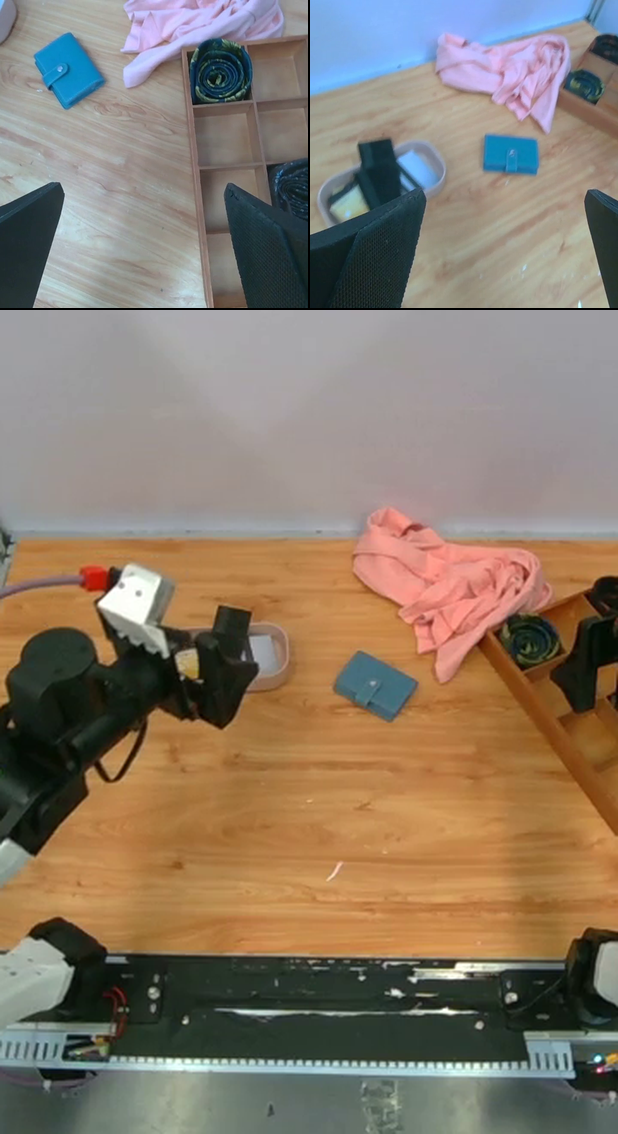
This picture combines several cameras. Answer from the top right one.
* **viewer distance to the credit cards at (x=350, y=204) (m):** 0.45
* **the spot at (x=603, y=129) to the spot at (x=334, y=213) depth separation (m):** 0.13
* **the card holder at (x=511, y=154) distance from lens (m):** 0.52
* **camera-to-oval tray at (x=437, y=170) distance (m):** 0.49
